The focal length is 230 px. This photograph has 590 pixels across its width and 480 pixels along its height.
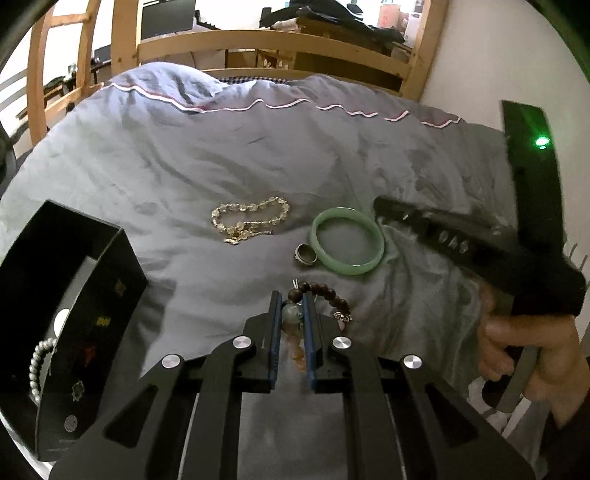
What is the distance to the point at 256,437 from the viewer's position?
101 mm

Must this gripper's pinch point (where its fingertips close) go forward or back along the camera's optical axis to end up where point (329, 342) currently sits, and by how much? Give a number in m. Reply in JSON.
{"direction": "back", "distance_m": 0.053}

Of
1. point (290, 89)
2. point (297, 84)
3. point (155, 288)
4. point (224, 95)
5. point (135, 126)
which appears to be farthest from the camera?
point (297, 84)

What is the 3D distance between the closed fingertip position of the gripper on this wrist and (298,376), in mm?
52

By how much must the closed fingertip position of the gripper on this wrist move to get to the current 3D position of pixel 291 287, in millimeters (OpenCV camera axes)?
(-1, -3, 46)

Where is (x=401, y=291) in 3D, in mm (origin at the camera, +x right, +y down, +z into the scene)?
(96, 40, 184)

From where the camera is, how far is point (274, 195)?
0.233 m

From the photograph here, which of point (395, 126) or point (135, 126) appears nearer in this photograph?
point (135, 126)

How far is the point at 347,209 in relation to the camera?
0.754 feet

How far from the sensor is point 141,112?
0.262 metres

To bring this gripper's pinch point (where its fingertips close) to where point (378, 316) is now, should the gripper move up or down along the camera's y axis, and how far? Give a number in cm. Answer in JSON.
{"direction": "down", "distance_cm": 2.1}

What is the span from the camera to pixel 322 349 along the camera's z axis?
0.251ft

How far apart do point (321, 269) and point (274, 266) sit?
3.9cm

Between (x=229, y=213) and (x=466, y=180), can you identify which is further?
(x=466, y=180)

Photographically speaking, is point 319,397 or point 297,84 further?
point 297,84

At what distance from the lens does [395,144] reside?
33.9 cm

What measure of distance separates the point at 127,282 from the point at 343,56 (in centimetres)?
86.9

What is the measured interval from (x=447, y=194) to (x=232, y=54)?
1676 mm

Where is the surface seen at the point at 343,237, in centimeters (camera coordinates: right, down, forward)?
(4.9, -0.8, 21.6)

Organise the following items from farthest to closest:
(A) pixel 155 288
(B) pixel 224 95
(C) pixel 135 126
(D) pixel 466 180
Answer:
1. (B) pixel 224 95
2. (D) pixel 466 180
3. (C) pixel 135 126
4. (A) pixel 155 288

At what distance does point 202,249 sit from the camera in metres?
0.187

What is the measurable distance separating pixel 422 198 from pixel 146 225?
0.310m

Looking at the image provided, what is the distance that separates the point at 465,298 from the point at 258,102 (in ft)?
1.438

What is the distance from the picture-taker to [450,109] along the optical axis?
24.11 inches

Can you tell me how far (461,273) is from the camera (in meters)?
0.209

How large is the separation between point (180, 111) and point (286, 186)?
272mm

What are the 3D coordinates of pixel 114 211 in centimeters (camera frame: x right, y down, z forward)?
(-18.9, -3.7, 18.4)
